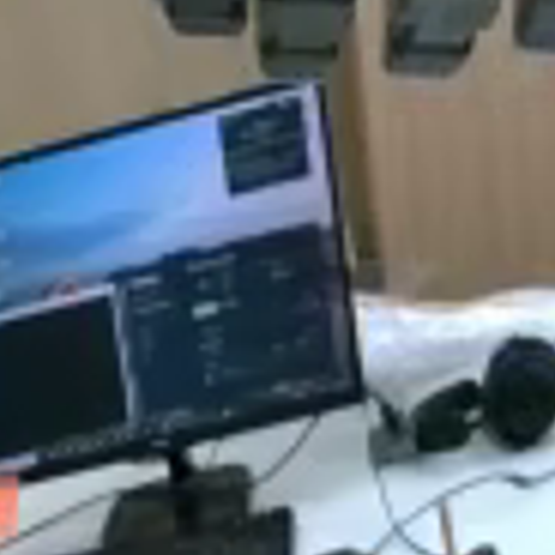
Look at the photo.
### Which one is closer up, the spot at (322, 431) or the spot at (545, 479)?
the spot at (545, 479)

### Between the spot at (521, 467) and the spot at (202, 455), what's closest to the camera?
the spot at (521, 467)

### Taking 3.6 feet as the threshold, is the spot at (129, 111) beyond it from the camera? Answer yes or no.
yes

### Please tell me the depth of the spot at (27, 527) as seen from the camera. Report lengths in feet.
3.8 feet

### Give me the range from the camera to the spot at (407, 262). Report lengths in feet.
8.8 feet

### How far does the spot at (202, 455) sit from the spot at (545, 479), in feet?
1.7 feet

